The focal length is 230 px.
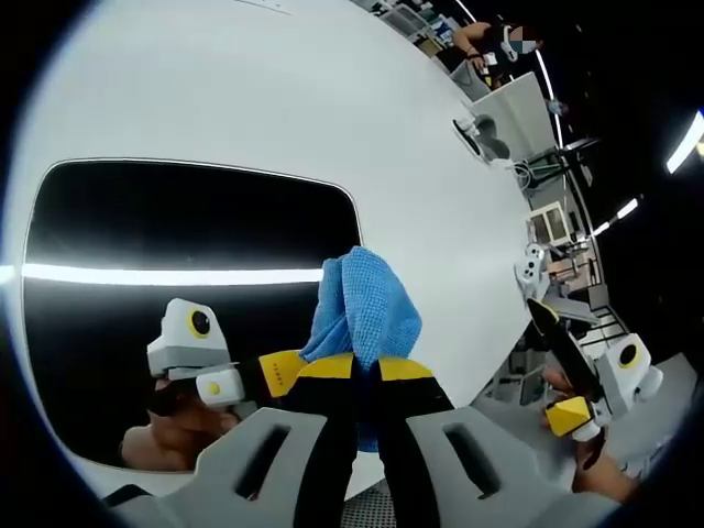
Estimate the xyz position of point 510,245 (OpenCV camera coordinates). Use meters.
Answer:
(0.361, -0.033, 0.482)

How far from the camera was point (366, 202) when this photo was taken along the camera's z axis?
0.185m

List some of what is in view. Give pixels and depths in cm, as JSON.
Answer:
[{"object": "crumpled blue microfibre cleaning cloth", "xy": [363, 304], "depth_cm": 12.4}, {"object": "white round table", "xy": [274, 89], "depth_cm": 15.2}]

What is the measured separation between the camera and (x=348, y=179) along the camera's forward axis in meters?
0.179

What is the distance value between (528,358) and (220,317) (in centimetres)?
220.9

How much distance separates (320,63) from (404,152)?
0.517 feet

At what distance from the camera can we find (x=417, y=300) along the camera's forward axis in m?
0.194

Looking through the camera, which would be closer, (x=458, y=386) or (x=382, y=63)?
(x=458, y=386)

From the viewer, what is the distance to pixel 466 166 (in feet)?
1.345

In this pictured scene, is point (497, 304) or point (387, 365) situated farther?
point (497, 304)

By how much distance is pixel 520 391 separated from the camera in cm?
136.7

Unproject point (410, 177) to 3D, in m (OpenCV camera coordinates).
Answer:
(0.054, -0.090, 0.243)

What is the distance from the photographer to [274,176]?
0.134m

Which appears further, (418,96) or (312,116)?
(418,96)

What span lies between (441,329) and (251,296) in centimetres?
17.2

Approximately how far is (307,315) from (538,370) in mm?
2052

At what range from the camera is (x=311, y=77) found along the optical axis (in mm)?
188

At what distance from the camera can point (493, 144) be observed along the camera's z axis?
0.520 meters
